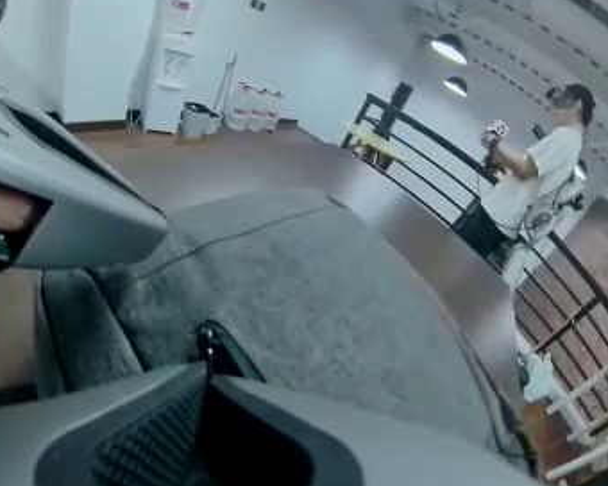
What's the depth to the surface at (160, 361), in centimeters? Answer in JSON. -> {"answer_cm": 11.0}
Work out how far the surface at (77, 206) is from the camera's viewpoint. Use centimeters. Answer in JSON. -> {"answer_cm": 6.4}
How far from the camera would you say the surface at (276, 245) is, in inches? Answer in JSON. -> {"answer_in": 6.8}
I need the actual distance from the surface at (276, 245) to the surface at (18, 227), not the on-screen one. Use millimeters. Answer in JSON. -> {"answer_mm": 138}
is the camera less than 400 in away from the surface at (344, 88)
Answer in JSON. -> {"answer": true}
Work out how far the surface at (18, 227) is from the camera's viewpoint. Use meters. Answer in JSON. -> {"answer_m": 0.051}
